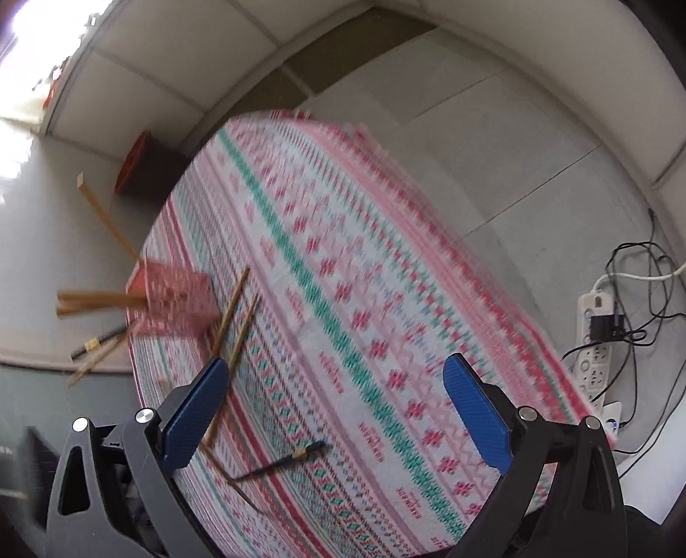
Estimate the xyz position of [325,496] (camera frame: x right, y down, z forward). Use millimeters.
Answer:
(-15, 212, 198)

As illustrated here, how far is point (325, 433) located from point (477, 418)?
17.7 centimetres

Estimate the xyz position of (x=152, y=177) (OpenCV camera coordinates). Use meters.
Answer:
(-0.662, -0.359, 0.714)

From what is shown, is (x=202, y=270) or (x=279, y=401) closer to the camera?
(x=279, y=401)

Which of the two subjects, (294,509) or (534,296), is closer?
(294,509)

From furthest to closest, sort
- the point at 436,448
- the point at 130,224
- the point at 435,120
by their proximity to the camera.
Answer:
the point at 130,224 > the point at 435,120 > the point at 436,448

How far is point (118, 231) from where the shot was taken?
679 millimetres

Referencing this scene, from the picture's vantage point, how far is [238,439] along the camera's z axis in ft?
0.853

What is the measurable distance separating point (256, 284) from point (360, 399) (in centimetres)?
16.0

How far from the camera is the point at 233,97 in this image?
2.763 feet

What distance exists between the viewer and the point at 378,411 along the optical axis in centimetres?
19.6

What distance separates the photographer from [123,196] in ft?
2.441

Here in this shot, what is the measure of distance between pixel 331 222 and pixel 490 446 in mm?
220

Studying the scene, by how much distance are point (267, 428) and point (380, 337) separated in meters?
0.160

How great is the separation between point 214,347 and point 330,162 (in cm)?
25.0

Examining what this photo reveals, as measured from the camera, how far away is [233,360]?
0.274 m

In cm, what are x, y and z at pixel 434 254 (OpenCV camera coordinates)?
(7.0, -1.9, 19.8)

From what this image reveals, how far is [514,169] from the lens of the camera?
0.400m

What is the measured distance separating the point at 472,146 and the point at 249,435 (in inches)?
23.84

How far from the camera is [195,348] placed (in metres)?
0.318

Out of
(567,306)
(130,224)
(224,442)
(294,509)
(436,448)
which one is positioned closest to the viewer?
(436,448)

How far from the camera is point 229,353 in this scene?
28.4cm

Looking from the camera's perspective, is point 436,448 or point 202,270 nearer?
point 436,448
